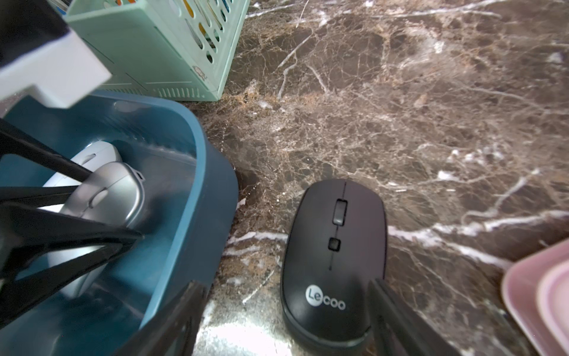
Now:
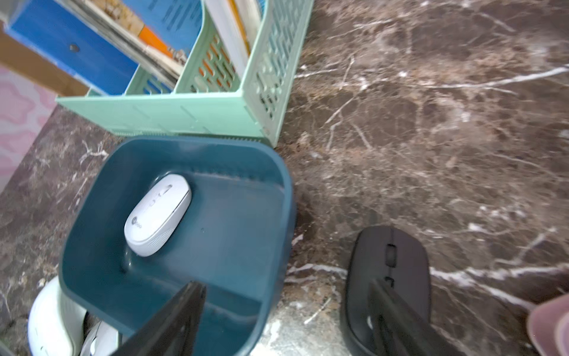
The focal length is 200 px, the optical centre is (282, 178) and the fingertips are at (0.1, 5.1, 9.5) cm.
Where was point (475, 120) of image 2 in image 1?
[450, 50]
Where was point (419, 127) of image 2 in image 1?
[385, 63]
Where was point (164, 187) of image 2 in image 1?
[85, 157]
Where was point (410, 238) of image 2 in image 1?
[367, 191]
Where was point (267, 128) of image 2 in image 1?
[201, 70]
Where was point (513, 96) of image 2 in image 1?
[495, 18]
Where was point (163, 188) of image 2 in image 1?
[83, 157]
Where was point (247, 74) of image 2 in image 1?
out of view
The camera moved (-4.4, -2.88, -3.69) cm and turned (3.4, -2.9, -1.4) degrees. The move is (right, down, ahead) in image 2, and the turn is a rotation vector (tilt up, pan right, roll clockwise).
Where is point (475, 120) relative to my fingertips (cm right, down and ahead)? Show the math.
In image 1: (450, 50)
Lens distortion: small
Without the rotation = (450, 50) rotated by (-3.4, 2.9, 1.4) degrees = (465, 65)
Disparity in y = 65 - 120 = -55 px
Pixels from centre = 65 - 178 = -113 px
Depth = (focal length * move down - pixels from centre * move ahead) / disparity = (200 * (-2.88) - (-113) * (-3.69)) / (-55) = (-576 - 416.97) / (-55) = -992.97 / (-55) = 18.1 cm
Right of the camera ~ 17.6 cm
Down from the camera ~ -4.9 cm
From the fingertips = (right, down, depth) - fingertips = (17.6, -4.9, 18.1) - (0.1, 5.1, 9.5) = (17.5, -10.0, 8.6) cm
Between the fingers? no
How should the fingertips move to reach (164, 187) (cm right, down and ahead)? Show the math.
In image 1: (85, 157)
Lens distortion: small
Without the rotation = (85, 157) rotated by (-3.4, 2.9, 1.4) degrees = (105, 165)
Disparity in x = 105 - 164 = -59 px
Pixels from centre = 105 - 282 = -177 px
Depth = (focal length * move right - pixels from centre * move ahead) / disparity = (200 * (-4.4) - (-177) * (-3.69)) / (-59) = (-880 - 653.13) / (-59) = -1533.13 / (-59) = 26.0 cm
Right of the camera = (x - centre x) * depth / focal length = (164 - 282) * 26.0 / 200 = -15.3 cm
Down from the camera = (y - centre y) * depth / focal length = (187 - 178) * 26.0 / 200 = 1.2 cm
From the fingertips = (right, down, depth) - fingertips = (-15.3, 1.2, 26.0) - (0.1, 5.1, 9.5) = (-15.4, -3.9, 16.5) cm
Between the fingers? no
